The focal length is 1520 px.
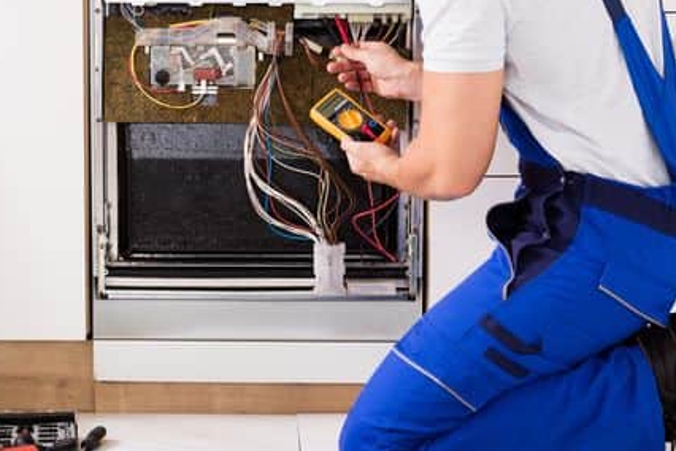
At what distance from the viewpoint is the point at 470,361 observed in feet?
7.22

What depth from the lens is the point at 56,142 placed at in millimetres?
2746

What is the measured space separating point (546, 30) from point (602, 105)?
0.45 ft

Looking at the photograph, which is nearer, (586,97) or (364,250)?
(586,97)

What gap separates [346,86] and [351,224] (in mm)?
292

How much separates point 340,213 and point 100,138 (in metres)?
0.47

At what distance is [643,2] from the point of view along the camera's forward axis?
2.11 metres

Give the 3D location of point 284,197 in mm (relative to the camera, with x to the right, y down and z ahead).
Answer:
(-101, -53, 2869)

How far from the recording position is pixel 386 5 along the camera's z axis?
9.02 feet

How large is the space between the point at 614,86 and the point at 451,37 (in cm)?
25

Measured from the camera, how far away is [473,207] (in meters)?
2.78

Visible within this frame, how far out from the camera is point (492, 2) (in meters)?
2.01

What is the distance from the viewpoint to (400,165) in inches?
86.3

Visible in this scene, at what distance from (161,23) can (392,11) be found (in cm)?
43

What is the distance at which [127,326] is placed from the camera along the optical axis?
280cm

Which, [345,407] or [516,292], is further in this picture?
[345,407]

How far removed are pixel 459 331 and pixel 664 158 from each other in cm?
38

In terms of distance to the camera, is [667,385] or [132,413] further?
[132,413]

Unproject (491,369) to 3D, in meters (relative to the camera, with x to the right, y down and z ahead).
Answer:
(0.22, 0.21, 2.20)

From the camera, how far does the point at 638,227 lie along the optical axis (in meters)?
2.13

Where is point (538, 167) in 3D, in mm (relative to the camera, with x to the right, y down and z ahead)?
(291, -84, 2214)
